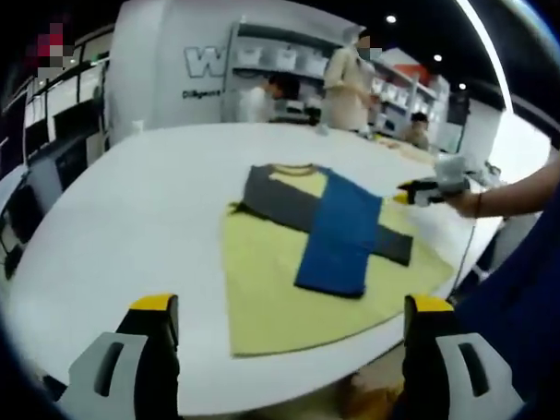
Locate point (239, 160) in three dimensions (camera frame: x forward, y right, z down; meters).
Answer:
(0.553, -0.119, -0.145)

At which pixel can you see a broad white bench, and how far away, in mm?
[129, 231], 275 mm

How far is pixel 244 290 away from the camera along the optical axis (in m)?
0.218

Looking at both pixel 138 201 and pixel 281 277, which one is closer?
pixel 281 277

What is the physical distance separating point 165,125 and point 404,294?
8.514ft

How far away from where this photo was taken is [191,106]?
1.963 m

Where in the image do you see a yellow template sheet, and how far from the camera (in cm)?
[268,294], 21.5 cm

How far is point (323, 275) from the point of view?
0.782 feet

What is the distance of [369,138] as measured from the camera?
41.30 inches

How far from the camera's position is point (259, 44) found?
1.586 m

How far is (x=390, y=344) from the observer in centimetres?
16.0

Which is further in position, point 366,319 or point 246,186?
point 246,186

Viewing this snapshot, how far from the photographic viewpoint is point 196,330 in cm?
16.9

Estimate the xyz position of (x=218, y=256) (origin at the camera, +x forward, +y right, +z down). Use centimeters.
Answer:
(25.9, -8.6, 6.4)

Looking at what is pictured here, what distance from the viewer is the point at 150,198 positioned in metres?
0.362

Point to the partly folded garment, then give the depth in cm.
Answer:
(332, 225), 32.5 cm

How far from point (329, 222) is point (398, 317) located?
0.635 ft

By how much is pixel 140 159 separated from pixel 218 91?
1.879m

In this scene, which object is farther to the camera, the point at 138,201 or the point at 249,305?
the point at 138,201

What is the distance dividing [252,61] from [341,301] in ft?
7.282
